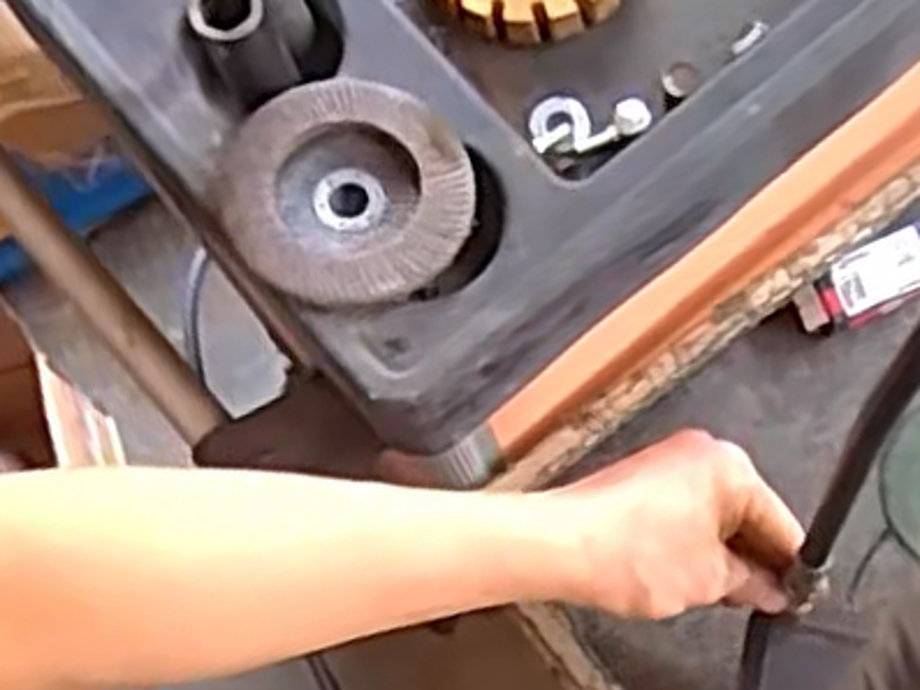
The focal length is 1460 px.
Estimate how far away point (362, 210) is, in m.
0.537
